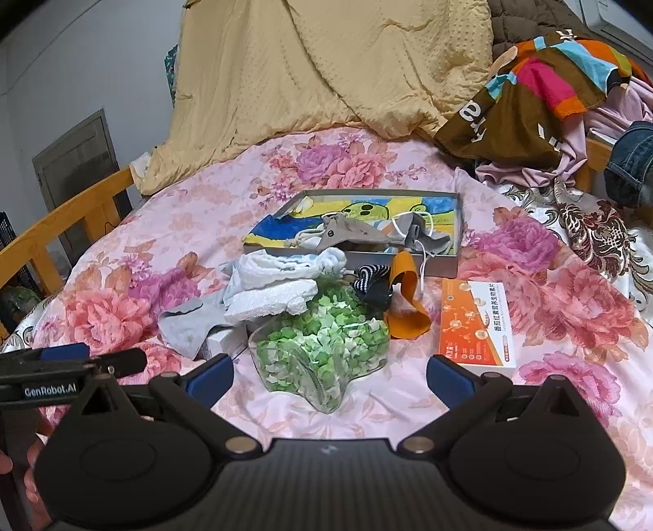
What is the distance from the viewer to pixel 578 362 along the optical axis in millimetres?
220

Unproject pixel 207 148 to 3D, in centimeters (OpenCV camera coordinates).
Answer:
(-39.3, -43.2, 84.4)

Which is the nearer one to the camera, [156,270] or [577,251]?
[577,251]

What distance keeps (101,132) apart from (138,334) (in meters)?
1.616

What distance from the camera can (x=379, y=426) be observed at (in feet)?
0.816

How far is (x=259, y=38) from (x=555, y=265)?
42.87 inches

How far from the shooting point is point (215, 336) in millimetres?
325

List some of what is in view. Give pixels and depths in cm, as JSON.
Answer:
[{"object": "grey cloth", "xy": [184, 325], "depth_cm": 34.1}, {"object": "orange cloth", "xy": [408, 316], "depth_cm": 33.9}, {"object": "striped sock", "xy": [374, 280], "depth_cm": 31.0}, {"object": "orange carton", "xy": [476, 323], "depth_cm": 28.2}, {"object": "grey box", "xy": [457, 229], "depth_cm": 49.3}, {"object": "grey pouch", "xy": [355, 233], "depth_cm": 42.5}]

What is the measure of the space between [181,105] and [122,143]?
59.3cm

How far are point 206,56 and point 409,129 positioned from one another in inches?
35.61

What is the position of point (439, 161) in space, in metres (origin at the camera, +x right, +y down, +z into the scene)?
(0.272, -0.302, 0.678)

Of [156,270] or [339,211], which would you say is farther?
[339,211]

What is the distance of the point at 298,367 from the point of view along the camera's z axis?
0.911 ft

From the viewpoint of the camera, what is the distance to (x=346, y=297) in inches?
13.51

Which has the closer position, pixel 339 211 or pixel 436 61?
pixel 339 211

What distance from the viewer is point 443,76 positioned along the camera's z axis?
68.6 cm

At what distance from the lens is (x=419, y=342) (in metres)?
0.325

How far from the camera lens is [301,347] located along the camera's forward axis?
28.4 cm
